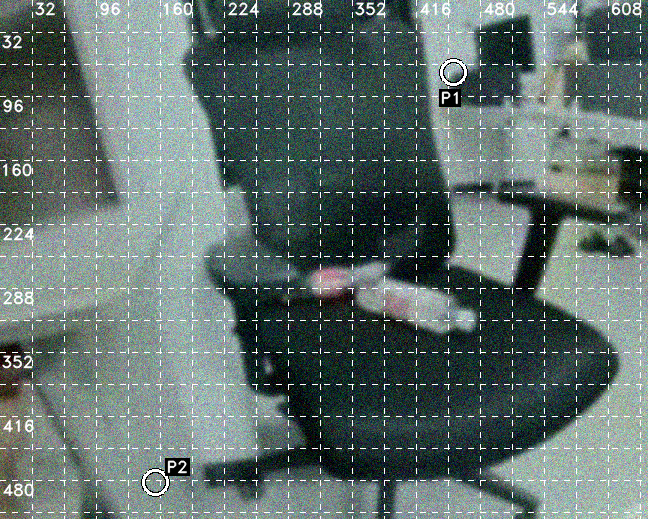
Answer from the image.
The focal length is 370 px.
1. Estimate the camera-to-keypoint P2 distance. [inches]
14.3
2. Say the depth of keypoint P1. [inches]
118.0
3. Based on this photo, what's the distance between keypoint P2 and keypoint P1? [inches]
132.3
